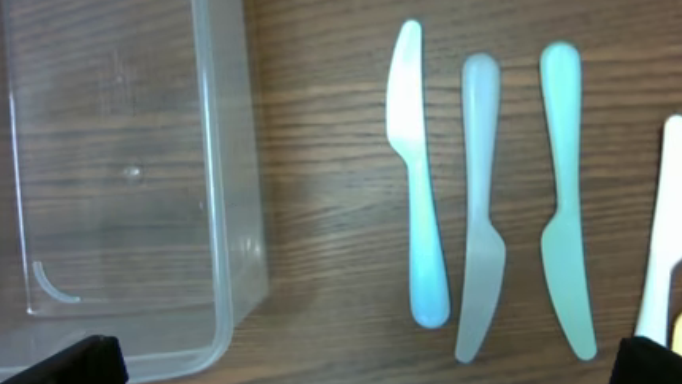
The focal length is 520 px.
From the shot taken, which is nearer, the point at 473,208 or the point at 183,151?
the point at 473,208

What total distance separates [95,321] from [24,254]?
0.07 metres

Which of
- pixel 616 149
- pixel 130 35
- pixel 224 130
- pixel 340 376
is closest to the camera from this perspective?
pixel 224 130

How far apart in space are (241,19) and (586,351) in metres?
0.28

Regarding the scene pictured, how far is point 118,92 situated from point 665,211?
33.3 centimetres

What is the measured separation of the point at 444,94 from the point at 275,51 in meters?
0.11

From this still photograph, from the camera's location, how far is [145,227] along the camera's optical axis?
1.070 ft

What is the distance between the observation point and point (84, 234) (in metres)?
0.33

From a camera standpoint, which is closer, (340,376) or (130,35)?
(340,376)

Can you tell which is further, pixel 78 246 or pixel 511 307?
pixel 78 246

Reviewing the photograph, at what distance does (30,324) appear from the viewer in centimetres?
33.7

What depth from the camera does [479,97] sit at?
0.29 meters

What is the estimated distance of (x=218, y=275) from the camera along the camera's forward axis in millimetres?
216

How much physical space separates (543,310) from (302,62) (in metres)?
0.20

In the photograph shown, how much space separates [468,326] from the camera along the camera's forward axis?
0.29 m

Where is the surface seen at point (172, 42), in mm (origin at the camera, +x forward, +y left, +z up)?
(325, 106, 95)

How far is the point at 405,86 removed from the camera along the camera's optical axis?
300 mm

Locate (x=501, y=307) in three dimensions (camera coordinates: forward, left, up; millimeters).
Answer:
(290, -91, -65)

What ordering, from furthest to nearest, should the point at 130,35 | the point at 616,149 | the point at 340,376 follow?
the point at 130,35, the point at 340,376, the point at 616,149

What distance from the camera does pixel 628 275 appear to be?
0.28 m

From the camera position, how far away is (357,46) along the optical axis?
12.04 inches

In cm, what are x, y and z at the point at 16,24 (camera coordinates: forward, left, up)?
(34.3, 21.4, 11.1)

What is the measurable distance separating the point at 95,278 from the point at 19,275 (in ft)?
0.17
